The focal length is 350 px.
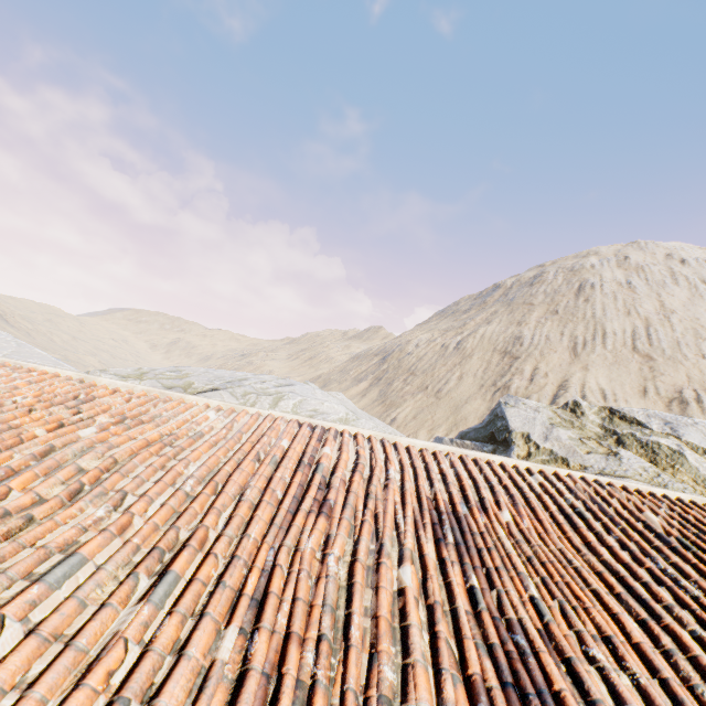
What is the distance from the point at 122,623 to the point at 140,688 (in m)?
0.39

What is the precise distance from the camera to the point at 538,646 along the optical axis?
2.16 metres

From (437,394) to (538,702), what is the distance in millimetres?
40994

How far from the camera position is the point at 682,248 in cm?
6216

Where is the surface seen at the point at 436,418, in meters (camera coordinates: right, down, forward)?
(8.66, 6.83, 36.72)

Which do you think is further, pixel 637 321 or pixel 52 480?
pixel 637 321

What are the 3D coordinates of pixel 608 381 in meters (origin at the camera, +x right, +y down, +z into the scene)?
(25.16, 2.77, 34.78)

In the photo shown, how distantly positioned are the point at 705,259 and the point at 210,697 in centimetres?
8047

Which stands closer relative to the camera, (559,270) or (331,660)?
(331,660)

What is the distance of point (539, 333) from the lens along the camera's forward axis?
46469 mm

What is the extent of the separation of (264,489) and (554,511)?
3.08 meters

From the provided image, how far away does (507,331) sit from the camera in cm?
5019

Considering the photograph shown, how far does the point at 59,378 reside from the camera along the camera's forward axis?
4887 millimetres

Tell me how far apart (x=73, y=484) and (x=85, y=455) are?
495mm

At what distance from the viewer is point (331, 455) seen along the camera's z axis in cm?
422

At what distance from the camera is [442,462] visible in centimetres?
455

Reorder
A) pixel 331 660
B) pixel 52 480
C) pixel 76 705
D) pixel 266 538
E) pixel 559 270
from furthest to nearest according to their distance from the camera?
1. pixel 559 270
2. pixel 52 480
3. pixel 266 538
4. pixel 331 660
5. pixel 76 705

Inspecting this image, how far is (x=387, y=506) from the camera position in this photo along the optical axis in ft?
10.9

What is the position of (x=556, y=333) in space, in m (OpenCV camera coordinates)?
(26.14, -2.48, 45.34)

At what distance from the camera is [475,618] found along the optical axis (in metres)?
2.35

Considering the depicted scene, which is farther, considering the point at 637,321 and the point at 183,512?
the point at 637,321

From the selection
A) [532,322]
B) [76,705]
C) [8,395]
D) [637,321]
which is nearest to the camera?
[76,705]

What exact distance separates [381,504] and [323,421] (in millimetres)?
1846
